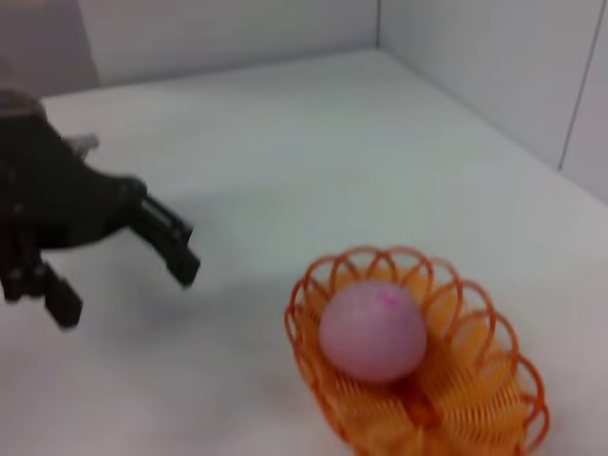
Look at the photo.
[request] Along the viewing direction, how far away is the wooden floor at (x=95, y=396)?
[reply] not in view
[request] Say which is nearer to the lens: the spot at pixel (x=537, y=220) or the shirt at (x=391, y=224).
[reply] not in view
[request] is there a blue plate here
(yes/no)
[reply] no
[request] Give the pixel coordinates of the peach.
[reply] (x=370, y=329)
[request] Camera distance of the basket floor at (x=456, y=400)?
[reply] 34.2 centimeters
